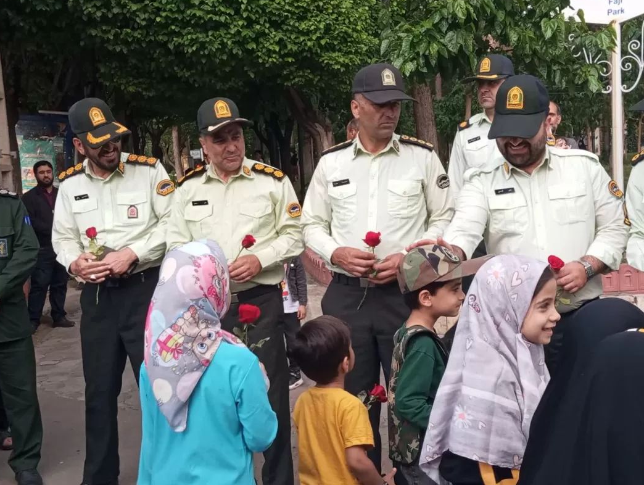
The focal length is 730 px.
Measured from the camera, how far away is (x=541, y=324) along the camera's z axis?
95.1 inches

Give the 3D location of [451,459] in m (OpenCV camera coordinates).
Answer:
(0.45, 0.76, 2.57)

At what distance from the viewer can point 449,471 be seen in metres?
2.56

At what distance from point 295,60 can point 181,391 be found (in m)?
11.1

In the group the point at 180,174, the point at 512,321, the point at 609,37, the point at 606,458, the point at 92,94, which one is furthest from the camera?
the point at 180,174

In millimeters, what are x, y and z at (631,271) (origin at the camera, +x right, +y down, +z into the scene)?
(2900, 274, 6853)

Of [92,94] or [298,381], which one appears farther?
[92,94]

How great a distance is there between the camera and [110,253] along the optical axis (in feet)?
13.2

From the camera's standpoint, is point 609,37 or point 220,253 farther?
point 609,37

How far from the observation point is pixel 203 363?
2545mm

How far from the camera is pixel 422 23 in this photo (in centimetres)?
582

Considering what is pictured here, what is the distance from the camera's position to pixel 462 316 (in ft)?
8.34

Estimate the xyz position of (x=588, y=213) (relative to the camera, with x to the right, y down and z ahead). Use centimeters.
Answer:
(124, -13, 343)

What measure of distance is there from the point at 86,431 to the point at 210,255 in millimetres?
2113

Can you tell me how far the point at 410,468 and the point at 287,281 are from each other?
2947mm

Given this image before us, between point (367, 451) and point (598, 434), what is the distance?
172 cm

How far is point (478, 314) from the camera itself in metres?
2.45

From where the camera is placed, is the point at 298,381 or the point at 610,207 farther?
the point at 298,381

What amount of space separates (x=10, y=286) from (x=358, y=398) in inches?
89.4

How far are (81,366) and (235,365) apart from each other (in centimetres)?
495

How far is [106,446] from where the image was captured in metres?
4.16

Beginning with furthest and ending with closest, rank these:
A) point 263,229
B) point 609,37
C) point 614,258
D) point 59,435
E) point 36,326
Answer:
point 36,326 > point 609,37 > point 59,435 > point 263,229 > point 614,258

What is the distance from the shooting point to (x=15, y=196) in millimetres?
4486
